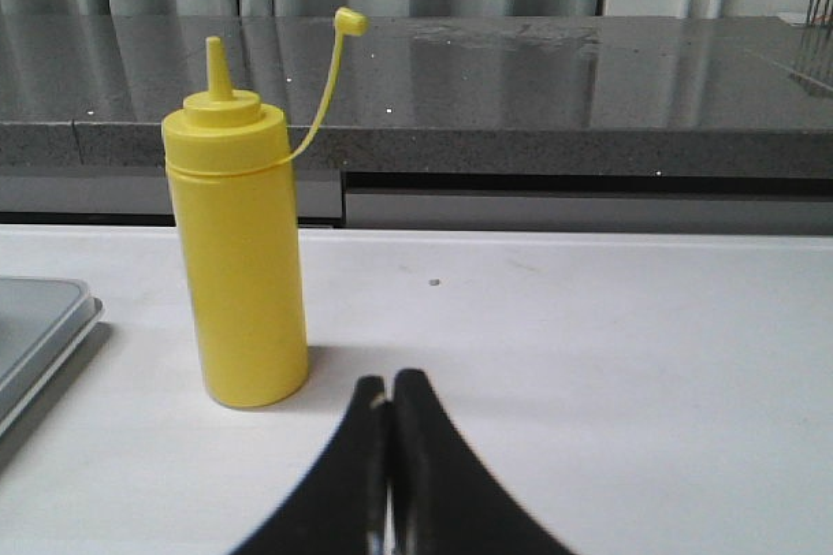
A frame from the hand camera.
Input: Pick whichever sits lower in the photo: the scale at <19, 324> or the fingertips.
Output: the fingertips
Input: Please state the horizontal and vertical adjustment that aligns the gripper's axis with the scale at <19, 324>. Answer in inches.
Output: left by 9.0 in, down by 4.7 in
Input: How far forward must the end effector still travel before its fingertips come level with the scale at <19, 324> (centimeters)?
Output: 26.5 cm
